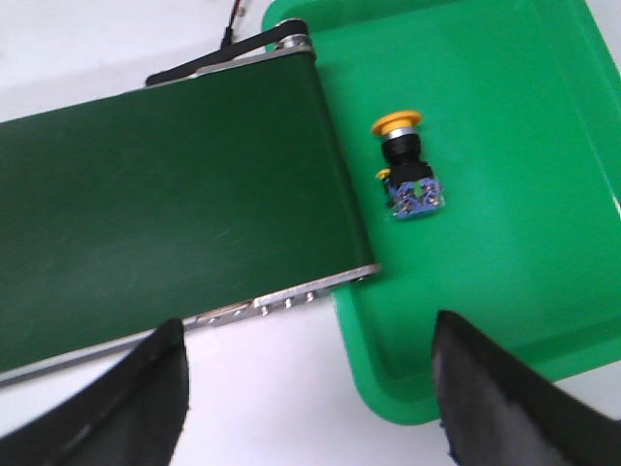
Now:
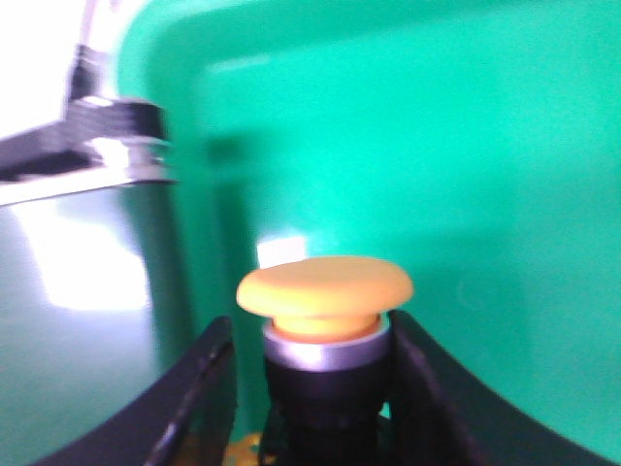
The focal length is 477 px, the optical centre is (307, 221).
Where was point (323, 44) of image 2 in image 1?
[345, 23]
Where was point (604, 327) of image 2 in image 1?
[510, 139]
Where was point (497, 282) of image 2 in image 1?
[455, 125]
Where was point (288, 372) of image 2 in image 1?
on the gripper
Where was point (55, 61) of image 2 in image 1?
[196, 41]
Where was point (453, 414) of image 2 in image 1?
on the gripper
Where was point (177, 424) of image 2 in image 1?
on the gripper
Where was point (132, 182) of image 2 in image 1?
[295, 52]
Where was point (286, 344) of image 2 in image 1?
moved
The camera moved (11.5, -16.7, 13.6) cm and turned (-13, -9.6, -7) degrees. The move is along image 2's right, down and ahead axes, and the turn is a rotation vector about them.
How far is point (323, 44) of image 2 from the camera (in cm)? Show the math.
In image 1: (345, 23)
Lens distortion: small
Without the rotation = (345, 23) rotated by (13, 9.6, 7) degrees = (474, -117)
Shift in y = -117 - 44 = -161 px
Pixels from centre = -117 - 221 = -338 px
Depth = (focal length * move down - pixels from centre * move ahead) / shift = (477 * (-16.7) - (-338) * 13.6) / (-161) = (-7965.9 - (-4596.8)) / (-161) = -3369.1 / (-161) = 20.9 cm
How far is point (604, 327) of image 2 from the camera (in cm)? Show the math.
In image 1: (510, 139)
Lens distortion: small
Without the rotation = (510, 139) rotated by (13, 9.6, 7) degrees = (648, 43)
Shift in y = 43 - 327 = -284 px
Pixels from centre = 43 - 221 = -178 px
Depth = (focal length * move down - pixels from centre * move ahead) / shift = (477 * (-16.7) - (-178) * 13.6) / (-284) = (-7965.9 - (-2420.8)) / (-284) = -5545.1 / (-284) = 19.5 cm
